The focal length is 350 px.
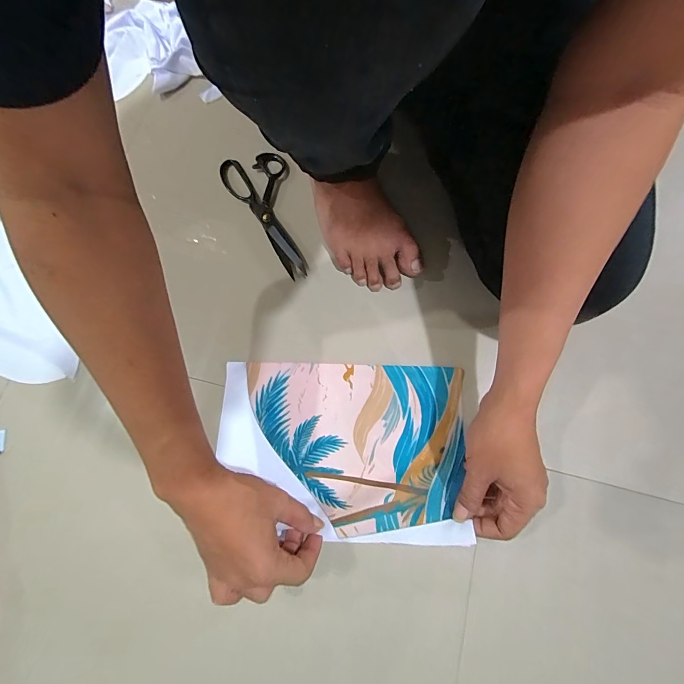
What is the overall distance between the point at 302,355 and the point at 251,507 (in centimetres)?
19.0

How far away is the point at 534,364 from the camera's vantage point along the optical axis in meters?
0.30

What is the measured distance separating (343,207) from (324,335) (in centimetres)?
16.8

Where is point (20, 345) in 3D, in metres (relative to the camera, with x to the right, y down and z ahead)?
(-0.425, 0.004, 0.463)

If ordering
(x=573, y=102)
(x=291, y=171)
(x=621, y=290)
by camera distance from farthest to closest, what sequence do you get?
(x=291, y=171) > (x=621, y=290) > (x=573, y=102)

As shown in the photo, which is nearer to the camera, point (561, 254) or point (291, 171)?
point (561, 254)

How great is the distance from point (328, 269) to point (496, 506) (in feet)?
1.13

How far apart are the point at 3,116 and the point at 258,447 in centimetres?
34.5

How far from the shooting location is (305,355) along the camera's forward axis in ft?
1.45

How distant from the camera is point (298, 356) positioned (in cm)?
44.3

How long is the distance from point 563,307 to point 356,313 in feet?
0.79

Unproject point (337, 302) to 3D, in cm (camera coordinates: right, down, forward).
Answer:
(-0.6, -5.3, 46.9)

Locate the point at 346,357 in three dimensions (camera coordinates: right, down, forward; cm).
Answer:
(0.6, 2.0, 44.2)

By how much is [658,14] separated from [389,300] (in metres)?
0.32

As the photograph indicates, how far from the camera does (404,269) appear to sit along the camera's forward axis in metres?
0.47

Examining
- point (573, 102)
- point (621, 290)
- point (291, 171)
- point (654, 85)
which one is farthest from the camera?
point (291, 171)

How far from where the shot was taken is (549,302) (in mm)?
285

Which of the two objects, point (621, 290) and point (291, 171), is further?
point (291, 171)

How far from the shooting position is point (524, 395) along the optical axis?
304 millimetres

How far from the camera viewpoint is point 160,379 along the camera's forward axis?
11.21 inches

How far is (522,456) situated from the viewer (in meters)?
0.31

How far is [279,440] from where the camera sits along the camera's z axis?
1.375 ft

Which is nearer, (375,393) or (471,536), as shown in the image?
(471,536)
